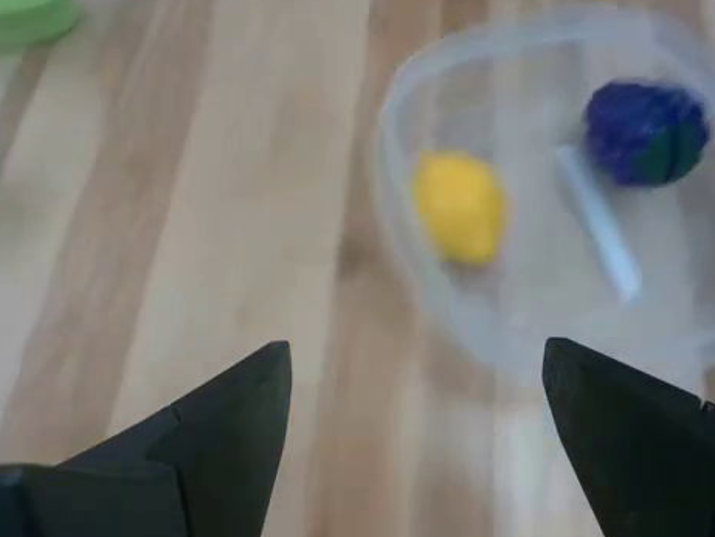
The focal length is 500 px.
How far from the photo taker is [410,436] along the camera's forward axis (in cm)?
21.5

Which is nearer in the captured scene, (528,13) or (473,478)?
(473,478)

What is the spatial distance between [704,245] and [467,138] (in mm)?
132

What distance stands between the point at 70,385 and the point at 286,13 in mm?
235

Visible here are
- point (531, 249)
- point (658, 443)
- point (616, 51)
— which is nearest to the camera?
point (658, 443)

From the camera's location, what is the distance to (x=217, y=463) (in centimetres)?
6.8

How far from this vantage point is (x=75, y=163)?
0.27 meters

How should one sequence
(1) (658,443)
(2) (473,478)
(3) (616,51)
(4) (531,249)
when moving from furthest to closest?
(3) (616,51) > (4) (531,249) > (2) (473,478) > (1) (658,443)

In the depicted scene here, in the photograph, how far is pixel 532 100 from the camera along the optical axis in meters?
0.28

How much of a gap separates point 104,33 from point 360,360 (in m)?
0.24

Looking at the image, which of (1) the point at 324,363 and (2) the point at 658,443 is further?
(1) the point at 324,363

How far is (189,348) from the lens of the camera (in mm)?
229

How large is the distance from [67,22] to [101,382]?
0.21m

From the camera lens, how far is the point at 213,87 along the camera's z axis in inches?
11.15

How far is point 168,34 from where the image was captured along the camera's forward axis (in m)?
0.30

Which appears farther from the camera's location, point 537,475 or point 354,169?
point 354,169

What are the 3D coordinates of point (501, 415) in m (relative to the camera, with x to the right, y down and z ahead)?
(0.063, 0.064, 0.218)

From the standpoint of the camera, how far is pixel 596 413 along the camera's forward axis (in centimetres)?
8.3

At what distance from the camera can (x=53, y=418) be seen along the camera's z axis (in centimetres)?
21.8

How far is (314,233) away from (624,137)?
0.15 m

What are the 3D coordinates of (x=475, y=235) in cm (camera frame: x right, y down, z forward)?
(4.9, -1.4, 20.8)

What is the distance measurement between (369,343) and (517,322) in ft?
0.23

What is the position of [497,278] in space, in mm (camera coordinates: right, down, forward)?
(67, 5, 240)
